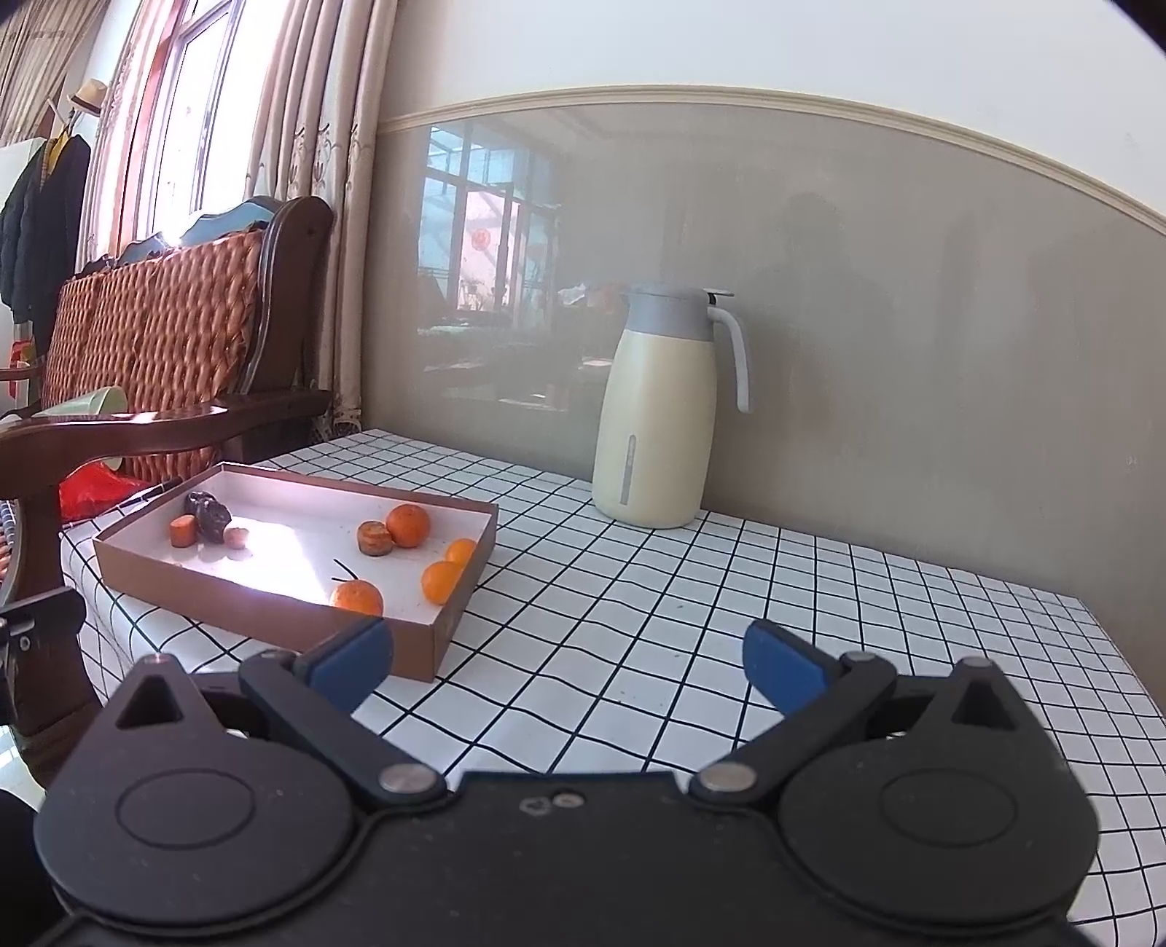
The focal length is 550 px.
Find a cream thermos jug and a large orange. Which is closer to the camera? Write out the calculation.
Cream thermos jug: at (657, 416), depth ≈ 56.9 cm
Large orange: at (407, 521), depth ≈ 48.7 cm
Comparison: 48.7 < 56.9
Closer to the camera: large orange
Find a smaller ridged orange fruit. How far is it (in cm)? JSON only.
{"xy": [358, 596], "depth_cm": 35.8}
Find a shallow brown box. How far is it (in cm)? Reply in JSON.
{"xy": [264, 596], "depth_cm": 32.0}
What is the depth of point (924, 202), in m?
0.489
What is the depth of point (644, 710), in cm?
33.1
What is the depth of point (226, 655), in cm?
31.3
